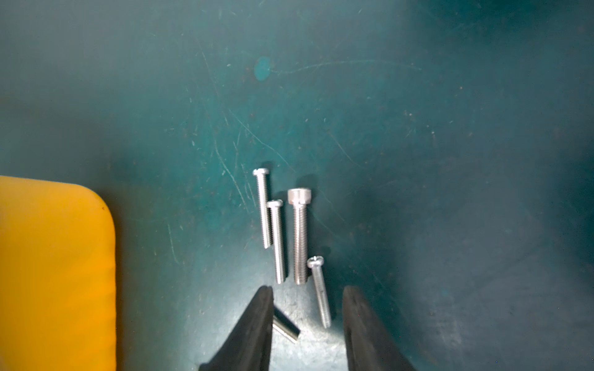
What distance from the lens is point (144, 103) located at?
0.159 m

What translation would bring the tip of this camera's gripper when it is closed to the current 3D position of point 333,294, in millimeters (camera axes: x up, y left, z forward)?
(-5, -19, 17)

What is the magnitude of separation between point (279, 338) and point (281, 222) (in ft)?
0.198

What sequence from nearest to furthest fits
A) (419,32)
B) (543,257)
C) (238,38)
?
(543,257)
(419,32)
(238,38)

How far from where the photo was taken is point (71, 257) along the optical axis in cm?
12.1

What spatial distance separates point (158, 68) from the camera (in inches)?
6.23

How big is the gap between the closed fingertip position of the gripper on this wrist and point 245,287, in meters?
0.045

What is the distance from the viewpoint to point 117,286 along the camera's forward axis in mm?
149

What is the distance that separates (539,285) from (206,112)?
197 millimetres

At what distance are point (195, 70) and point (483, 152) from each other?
0.181 m

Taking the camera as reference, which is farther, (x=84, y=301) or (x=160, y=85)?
(x=160, y=85)

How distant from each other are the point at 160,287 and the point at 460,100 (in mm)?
207

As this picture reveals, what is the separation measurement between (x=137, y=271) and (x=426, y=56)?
0.724ft

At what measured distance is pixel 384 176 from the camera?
0.363 feet

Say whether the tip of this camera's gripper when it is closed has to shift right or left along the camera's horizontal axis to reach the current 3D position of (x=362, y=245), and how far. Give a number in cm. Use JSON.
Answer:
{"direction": "right", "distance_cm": 3.3}

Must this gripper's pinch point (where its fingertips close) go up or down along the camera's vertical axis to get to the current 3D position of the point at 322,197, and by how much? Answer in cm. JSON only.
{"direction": "up", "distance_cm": 4.3}

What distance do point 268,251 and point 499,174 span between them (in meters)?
0.123

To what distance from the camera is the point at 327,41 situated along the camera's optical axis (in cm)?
12.5

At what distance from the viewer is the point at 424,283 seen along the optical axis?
0.334 feet

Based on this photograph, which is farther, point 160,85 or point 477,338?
point 160,85

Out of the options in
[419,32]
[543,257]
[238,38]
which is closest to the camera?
[543,257]

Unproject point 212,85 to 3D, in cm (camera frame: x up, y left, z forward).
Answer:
(6.3, 6.0, 14.4)

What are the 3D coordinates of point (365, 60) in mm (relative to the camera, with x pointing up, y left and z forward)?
(65, -38, 118)

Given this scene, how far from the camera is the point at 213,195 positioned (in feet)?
0.446

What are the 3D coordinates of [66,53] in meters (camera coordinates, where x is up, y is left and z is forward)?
(0.111, 0.213, 0.190)

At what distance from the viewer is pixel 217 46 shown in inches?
5.74
